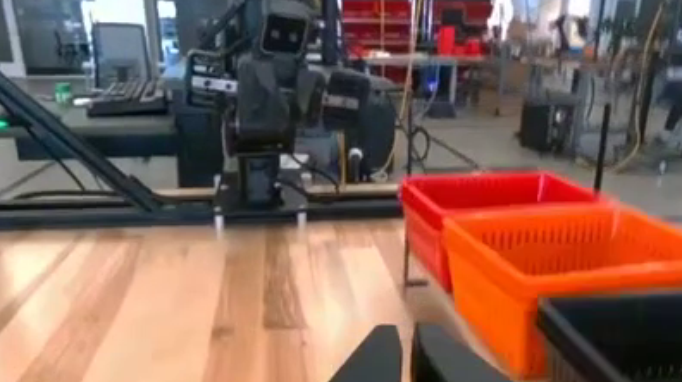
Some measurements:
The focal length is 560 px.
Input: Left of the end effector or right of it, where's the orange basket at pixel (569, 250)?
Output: I'm going with right.
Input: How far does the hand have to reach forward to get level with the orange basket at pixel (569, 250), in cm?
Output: The orange basket at pixel (569, 250): 32.4 cm.
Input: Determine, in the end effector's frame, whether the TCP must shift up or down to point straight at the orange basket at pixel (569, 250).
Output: Go down.
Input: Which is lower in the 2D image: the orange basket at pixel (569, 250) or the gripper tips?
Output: The gripper tips are lower in the 2D image.
